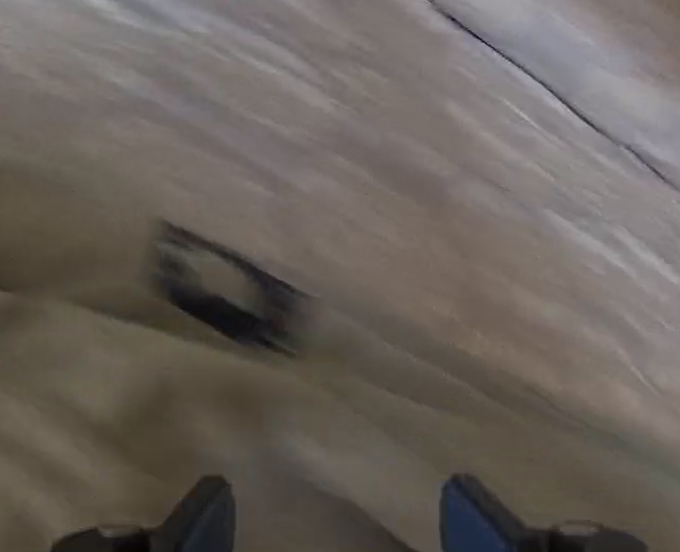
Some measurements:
The photo places point 38,38 at a depth of 31.6 centimetres.
Point 394,256 is at a depth of 38.3 centimetres.
distance from point 306,93 to point 201,159 is roughly 11.9 centimetres
The depth of point 651,247 is 66.3 centimetres.
Point 394,256 and point 281,72 are 12.9 centimetres apart.
The distance from the camera to point 306,93 is 43.3 centimetres.
From the viewpoint of this photo, point 281,72 is 43.0 centimetres away.
The range from the camera to point 201,159 is 33.5 centimetres.
